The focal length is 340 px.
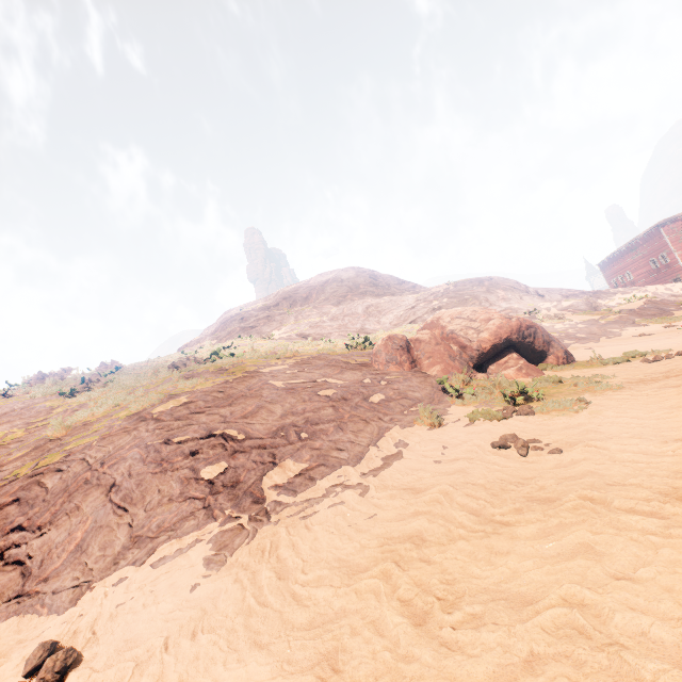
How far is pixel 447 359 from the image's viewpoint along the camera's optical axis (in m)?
9.38

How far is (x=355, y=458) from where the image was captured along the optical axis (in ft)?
17.6

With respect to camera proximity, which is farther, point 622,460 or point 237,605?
point 622,460

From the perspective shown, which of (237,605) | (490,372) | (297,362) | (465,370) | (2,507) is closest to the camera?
(237,605)

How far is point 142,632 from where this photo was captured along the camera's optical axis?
2982 mm

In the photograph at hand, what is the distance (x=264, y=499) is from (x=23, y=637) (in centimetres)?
258

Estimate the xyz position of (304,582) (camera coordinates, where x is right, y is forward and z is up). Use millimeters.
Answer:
(-335, 3105, -2198)

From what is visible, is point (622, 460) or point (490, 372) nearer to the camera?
point (622, 460)

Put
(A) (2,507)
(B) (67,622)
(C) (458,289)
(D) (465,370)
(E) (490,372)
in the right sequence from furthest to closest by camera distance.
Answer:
(C) (458,289)
(E) (490,372)
(D) (465,370)
(A) (2,507)
(B) (67,622)

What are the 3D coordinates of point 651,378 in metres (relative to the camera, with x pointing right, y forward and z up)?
(5.97, 6.56, -0.73)

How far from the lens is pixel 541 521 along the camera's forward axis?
302 cm

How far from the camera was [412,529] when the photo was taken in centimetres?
349

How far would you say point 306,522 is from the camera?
13.1ft

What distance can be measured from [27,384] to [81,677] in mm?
13242

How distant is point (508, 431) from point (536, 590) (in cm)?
340

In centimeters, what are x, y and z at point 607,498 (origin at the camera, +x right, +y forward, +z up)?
(236, 301, -139)

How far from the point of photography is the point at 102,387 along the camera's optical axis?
10.9 meters

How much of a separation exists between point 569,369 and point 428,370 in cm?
359

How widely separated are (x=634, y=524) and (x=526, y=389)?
4.62 m

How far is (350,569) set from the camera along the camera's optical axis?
10.3 ft

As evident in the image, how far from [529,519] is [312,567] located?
6.75ft

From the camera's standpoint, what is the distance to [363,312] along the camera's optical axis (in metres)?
32.5

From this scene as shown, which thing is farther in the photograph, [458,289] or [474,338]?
[458,289]
